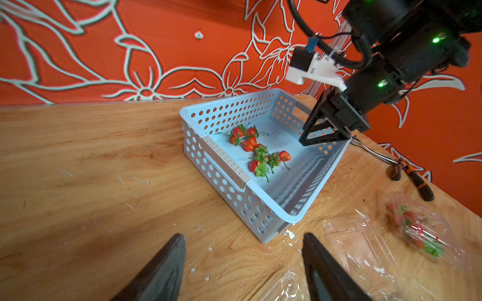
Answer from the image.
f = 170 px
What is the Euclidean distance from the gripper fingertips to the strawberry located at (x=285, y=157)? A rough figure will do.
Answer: 28 cm.
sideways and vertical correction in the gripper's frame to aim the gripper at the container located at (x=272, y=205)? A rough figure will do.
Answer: Right 3 cm, down 4 cm.
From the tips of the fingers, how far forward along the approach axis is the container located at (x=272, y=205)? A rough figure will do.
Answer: 7 cm.
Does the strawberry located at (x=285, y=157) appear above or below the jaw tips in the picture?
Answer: Above.
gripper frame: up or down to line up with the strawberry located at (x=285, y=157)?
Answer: Down.
